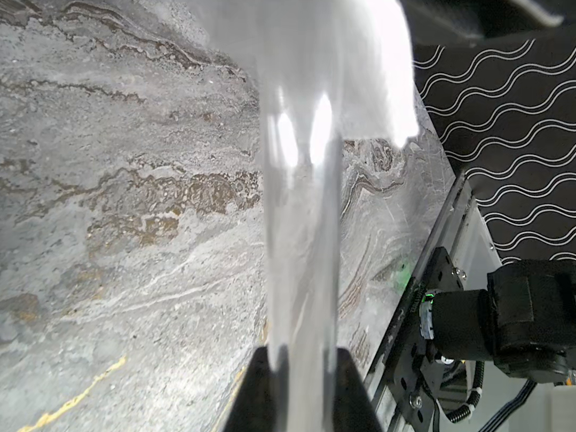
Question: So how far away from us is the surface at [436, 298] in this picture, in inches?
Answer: The depth is 15.2 in.

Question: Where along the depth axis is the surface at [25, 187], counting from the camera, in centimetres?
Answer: 17.3 cm from the camera.

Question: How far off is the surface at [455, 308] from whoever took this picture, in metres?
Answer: The camera is 0.364 m from the surface at [455, 308].

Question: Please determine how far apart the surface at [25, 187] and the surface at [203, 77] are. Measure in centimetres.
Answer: It's about 12.9 cm.

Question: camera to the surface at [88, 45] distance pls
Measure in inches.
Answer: That's 7.9 in.

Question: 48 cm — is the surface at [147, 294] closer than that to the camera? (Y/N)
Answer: Y

